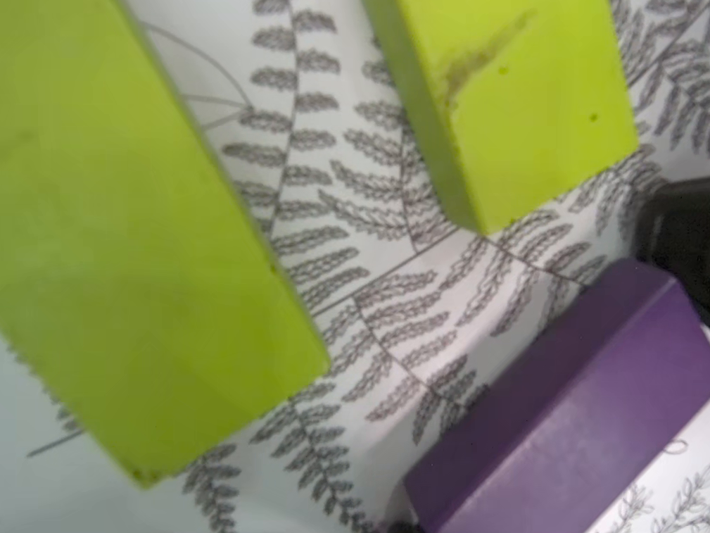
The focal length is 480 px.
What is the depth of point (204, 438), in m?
0.063
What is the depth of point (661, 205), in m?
0.092
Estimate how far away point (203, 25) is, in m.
0.065
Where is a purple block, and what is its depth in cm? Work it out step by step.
Position in the image: (616, 376)
Edges: (509, 366), (630, 483)
Size in pixels = √((630 - 509)² + (483 - 366)²) = 168 px
Actual size ≈ 3.1 cm
Depth = focal length · actual size / size in pixels = 480 · 3.1 / 168 = 8.9 cm
